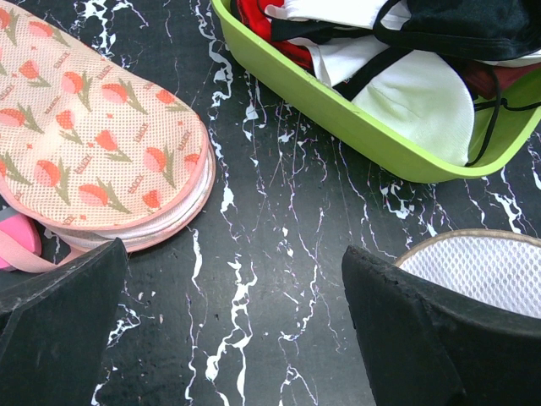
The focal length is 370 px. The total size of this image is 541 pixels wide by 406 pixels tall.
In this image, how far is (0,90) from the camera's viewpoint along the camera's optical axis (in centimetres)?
34.5

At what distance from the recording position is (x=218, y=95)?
1.383 ft

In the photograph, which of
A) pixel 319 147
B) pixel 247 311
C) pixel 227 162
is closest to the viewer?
pixel 247 311

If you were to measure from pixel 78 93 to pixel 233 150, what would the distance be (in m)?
0.169

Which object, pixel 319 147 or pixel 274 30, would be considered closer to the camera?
pixel 274 30

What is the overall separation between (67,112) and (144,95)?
3.05 inches

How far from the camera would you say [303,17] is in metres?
0.348

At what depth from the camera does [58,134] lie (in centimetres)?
33.4

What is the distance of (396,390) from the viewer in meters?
0.101

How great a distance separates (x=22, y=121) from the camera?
33.6cm

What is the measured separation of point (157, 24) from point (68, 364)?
1.460 feet

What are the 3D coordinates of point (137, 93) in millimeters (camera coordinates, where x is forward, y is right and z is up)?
(367, -138, 113)

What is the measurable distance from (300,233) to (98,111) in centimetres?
23.8

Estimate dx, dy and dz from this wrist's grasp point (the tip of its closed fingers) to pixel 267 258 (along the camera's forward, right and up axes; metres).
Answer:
(0.216, 0.012, -0.035)

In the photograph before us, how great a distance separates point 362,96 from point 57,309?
1.168 ft

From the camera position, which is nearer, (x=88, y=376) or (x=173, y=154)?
(x=88, y=376)

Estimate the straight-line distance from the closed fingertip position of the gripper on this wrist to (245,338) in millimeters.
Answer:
213

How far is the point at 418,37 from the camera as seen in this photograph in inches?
12.55

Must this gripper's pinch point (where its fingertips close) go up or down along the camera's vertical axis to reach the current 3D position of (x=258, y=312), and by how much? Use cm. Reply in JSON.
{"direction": "down", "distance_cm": 8.3}

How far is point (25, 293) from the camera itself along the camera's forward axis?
86mm

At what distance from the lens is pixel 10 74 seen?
1.160ft

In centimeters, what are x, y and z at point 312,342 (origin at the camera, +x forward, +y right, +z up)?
(34.4, 3.8, -13.1)

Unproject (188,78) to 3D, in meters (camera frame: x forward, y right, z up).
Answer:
(0.423, -0.096, 0.146)

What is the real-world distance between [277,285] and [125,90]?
0.250m

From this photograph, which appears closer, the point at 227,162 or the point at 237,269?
the point at 237,269

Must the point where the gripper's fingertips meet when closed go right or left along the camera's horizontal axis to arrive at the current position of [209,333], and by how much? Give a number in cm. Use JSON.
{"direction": "left", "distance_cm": 4.1}

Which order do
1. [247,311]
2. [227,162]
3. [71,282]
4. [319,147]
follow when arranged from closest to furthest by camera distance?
[71,282] → [247,311] → [227,162] → [319,147]
